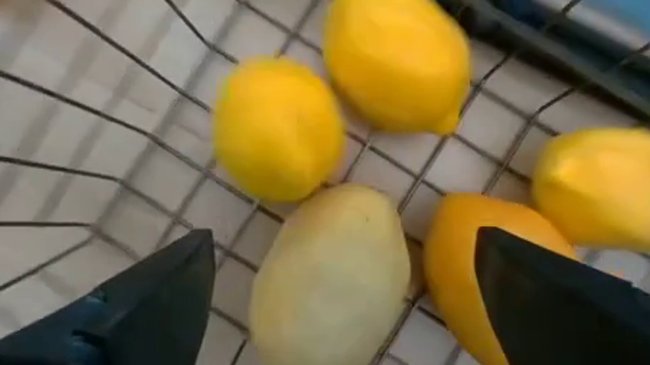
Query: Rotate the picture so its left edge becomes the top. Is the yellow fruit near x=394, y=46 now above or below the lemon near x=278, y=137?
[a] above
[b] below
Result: [b]
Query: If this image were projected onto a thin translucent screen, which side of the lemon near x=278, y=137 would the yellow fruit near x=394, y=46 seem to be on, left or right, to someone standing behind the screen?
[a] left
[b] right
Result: [a]
